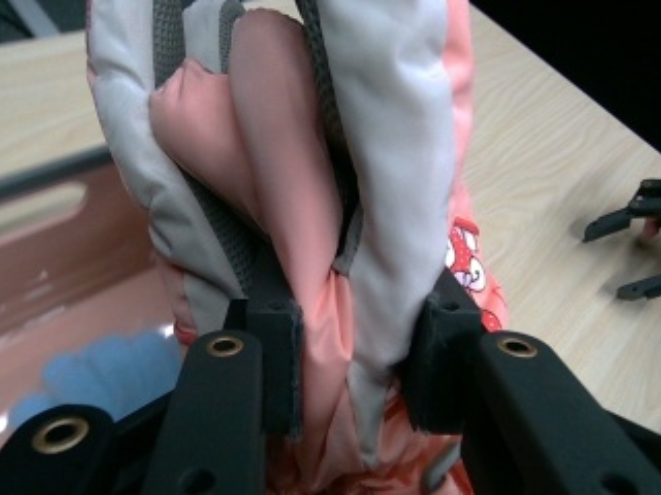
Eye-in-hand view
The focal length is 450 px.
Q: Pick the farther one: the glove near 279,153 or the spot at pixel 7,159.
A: I'd go with the spot at pixel 7,159.
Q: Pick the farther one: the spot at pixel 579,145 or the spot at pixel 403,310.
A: I'd go with the spot at pixel 579,145.
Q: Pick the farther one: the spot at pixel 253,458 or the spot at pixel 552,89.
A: I'd go with the spot at pixel 552,89.
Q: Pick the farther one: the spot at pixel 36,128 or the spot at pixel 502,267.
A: I'd go with the spot at pixel 502,267.
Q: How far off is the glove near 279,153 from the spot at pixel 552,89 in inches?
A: Roughly 24.3 inches.
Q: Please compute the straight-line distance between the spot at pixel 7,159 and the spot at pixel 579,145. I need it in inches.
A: My estimate is 22.4 inches.
